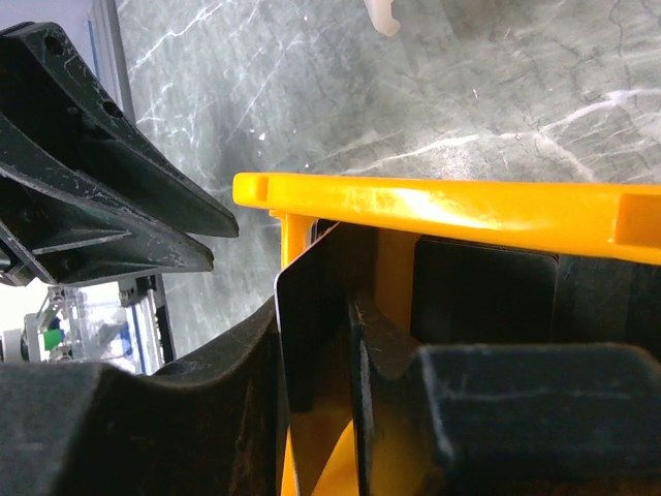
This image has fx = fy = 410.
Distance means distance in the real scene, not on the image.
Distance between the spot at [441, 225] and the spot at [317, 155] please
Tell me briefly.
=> Close to 0.147 m.
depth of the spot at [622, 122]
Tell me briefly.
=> It's 0.116 m away.
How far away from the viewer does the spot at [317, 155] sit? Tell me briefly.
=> I'd say 0.215 m.
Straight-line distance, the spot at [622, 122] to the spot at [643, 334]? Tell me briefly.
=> 0.060 m or so.
